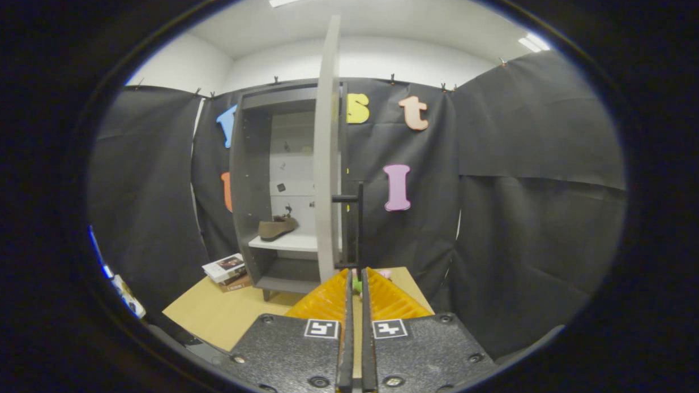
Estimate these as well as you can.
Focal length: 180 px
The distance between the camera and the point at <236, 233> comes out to 21.4 in.
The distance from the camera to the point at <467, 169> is 35.1 in.
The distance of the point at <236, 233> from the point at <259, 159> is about 13.9 in.
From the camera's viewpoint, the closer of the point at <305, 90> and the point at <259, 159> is the point at <305, 90>.
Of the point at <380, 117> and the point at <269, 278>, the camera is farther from the point at <380, 117>.
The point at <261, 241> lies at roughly 23.8 in from the camera.
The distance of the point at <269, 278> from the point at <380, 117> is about 44.9 in.
